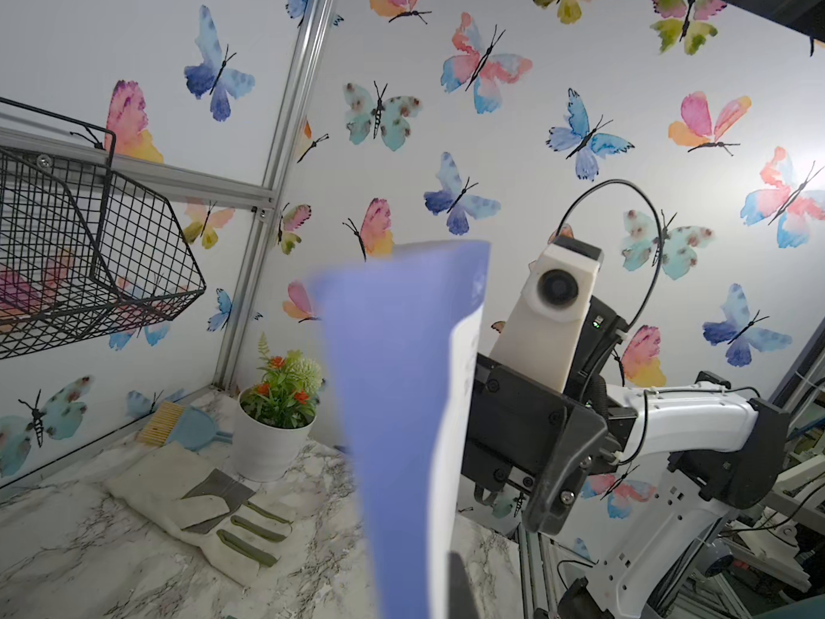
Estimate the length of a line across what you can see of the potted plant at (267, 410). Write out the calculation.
Real size: about 12.4 cm
Edge pixels: (239, 400), (310, 425)
Size in the image = sqrt((310 - 239)^2 + (425 - 400)^2) = 75 px
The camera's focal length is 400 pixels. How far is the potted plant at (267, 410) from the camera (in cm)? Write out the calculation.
Distance from the camera = focal length * real size / size in the image = 400 * 12.4 / 75 = 66.1 cm
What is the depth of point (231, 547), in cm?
55.1
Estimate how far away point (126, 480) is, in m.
0.569
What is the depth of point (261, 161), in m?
0.742
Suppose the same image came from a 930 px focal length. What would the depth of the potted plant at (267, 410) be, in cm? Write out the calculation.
Distance from the camera = focal length * real size / size in the image = 930 * 12.4 / 75 = 153.8 cm
